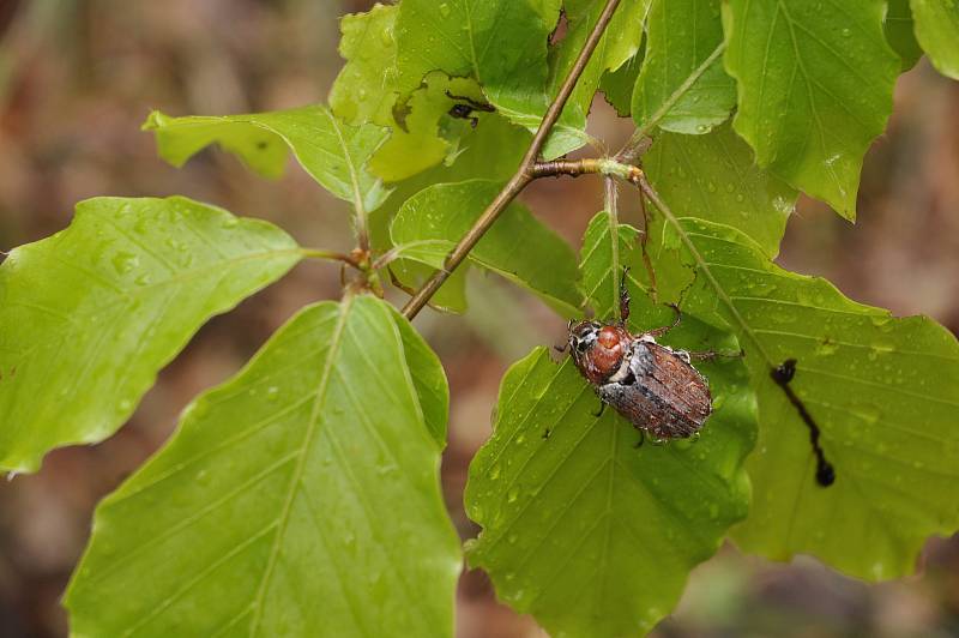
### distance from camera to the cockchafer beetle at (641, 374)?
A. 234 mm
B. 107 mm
A.

